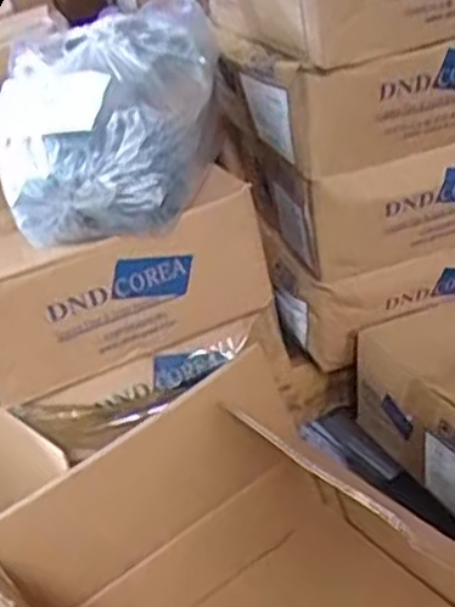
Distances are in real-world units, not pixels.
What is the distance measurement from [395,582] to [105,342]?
38.3 centimetres

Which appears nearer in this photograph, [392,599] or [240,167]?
[392,599]

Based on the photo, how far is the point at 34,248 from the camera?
0.865 metres

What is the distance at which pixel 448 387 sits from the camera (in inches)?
34.40

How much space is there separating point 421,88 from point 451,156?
0.099 metres

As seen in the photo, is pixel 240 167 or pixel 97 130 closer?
pixel 97 130

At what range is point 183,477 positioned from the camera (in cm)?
83.1

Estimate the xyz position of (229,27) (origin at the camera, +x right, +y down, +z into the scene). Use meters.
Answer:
(0.003, -0.330, 1.022)

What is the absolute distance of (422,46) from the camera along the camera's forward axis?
88.3 cm

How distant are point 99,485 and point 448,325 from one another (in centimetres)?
50.9

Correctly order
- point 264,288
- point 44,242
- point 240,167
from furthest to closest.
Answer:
point 240,167 > point 264,288 > point 44,242

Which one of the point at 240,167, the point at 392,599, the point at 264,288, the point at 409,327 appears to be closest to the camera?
the point at 392,599

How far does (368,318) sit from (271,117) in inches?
10.78

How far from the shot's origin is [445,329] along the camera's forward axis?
3.516ft

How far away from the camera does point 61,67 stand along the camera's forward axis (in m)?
0.894

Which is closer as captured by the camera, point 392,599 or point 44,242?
point 392,599

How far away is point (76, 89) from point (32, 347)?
25.7cm

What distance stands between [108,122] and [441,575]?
1.756 ft

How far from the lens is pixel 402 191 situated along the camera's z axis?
968 mm

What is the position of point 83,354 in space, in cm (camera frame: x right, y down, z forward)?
(-14.9, 5.3, 87.6)

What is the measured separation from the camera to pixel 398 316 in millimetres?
1041

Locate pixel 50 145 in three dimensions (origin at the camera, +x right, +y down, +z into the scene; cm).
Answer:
(-16.7, -14.9, 81.7)

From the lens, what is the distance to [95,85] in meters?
0.832
